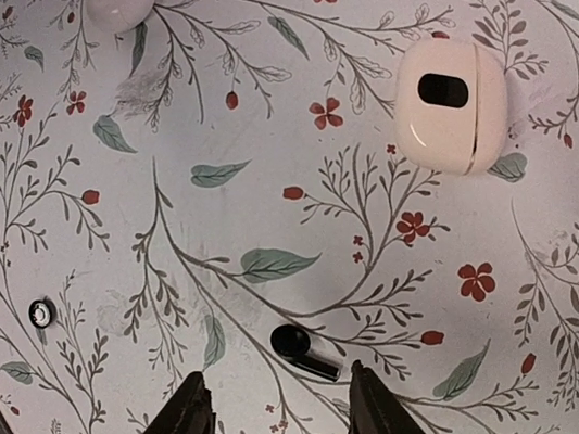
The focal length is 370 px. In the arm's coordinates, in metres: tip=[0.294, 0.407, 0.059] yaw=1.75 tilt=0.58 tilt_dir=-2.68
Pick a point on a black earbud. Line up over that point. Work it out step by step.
Black earbud: at (291, 343)
Going straight down, the gripper lands at: (302, 339)
Gap right in the picture ~ -0.004 m
Gap up in the picture ~ -0.002 m
Picture right, in the arm's axes = (cos(yaw), sin(yaw)) = (cos(1.75), sin(1.75)) = (-0.178, 0.984)
Picture up, in the arm's axes = (-sin(yaw), cos(yaw)) = (-0.984, -0.178)
Move = gap right * picture right + gap up * picture up = -0.004 * (-0.178, 0.984) + (-0.002) * (-0.984, -0.178) = (0.003, -0.004) m
New position = tip + move = (0.294, 0.407) + (0.003, -0.004) = (0.297, 0.403) m
Length of the move = sqrt(0.003**2 + (-0.004)**2) = 0.005 m
Lined up before the move (within 0.02 m)? 0.005 < 0.02, so yes
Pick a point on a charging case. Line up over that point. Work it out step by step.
Charging case: at (451, 123)
Going straight down, the gripper lands at: (302, 339)
Gap right in the picture ~ 0.058 m
Gap up in the picture ~ 0.079 m
Picture right, in the arm's axes = (cos(yaw), sin(yaw)) = (cos(1.75), sin(1.75)) = (-0.178, 0.984)
Picture up, in the arm's axes = (-sin(yaw), cos(yaw)) = (-0.984, -0.178)
Move = gap right * picture right + gap up * picture up = 0.058 * (-0.178, 0.984) + 0.079 * (-0.984, -0.178) = (-0.088, 0.043) m
New position = tip + move = (0.294, 0.407) + (-0.088, 0.043) = (0.206, 0.450) m
Length of the move = sqrt((-0.088)**2 + 0.043**2) = 0.098 m
Lined up before the move (within 0.02 m)? 0.098 >= 0.02, so no
